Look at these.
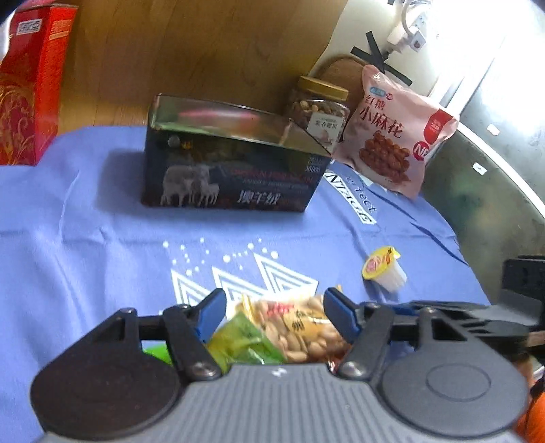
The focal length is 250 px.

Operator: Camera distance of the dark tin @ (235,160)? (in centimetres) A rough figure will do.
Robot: 24
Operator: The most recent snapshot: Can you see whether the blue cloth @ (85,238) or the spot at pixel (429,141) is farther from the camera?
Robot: spot at pixel (429,141)
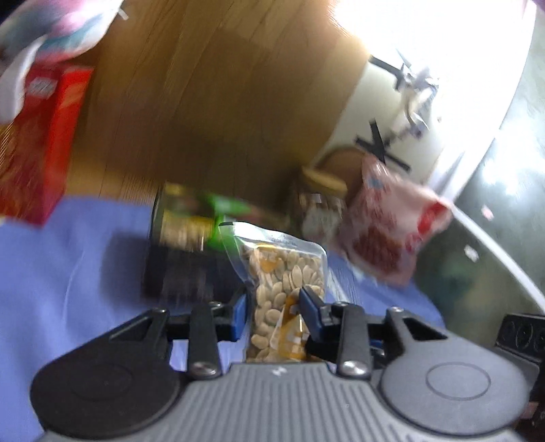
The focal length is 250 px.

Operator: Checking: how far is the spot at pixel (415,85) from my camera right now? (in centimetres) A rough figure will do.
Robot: 36
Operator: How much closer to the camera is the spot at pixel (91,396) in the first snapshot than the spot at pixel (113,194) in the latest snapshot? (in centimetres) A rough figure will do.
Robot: 31
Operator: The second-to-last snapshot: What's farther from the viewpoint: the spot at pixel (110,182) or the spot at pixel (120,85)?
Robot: spot at pixel (120,85)
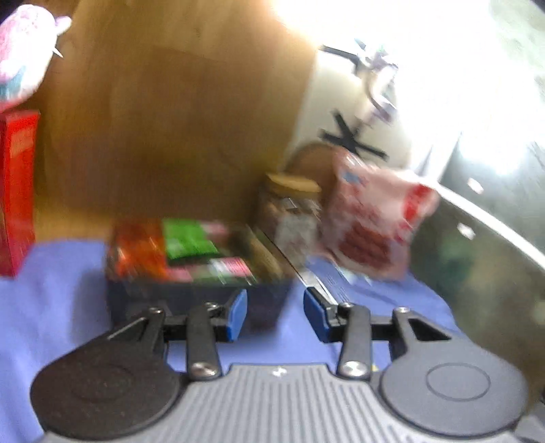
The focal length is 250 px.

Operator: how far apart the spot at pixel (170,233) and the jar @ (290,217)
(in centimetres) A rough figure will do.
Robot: 19
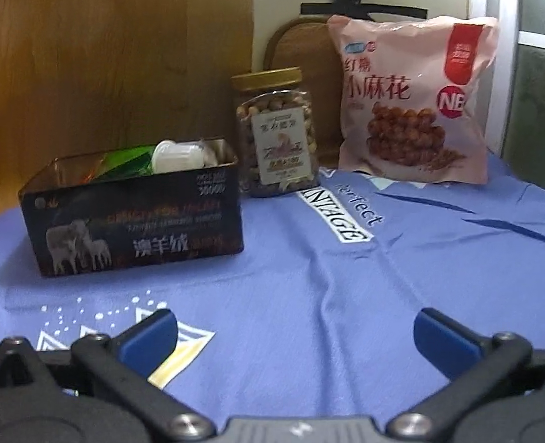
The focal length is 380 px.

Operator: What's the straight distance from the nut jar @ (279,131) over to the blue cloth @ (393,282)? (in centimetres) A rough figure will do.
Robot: 24
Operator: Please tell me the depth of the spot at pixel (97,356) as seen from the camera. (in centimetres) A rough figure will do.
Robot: 8
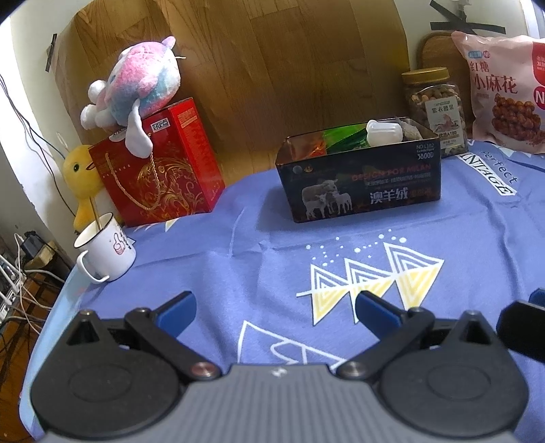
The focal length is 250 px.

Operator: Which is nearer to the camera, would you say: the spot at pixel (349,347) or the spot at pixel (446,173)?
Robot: spot at pixel (349,347)
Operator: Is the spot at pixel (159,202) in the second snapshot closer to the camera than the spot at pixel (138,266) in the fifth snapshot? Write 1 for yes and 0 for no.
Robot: 1
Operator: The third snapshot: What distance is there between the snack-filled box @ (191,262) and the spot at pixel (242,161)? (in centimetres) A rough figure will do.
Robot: 21
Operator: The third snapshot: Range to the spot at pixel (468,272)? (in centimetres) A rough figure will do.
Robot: 51
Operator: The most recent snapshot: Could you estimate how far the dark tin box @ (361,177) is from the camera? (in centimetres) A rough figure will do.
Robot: 28
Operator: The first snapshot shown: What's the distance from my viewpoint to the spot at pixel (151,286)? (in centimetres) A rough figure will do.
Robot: 17
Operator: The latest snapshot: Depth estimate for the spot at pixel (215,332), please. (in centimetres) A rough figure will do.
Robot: 23
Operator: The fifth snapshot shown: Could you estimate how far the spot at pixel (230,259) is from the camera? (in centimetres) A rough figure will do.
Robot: 31
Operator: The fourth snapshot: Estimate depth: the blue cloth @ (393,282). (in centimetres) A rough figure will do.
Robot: 30
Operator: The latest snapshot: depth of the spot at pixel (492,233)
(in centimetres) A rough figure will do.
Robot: 21
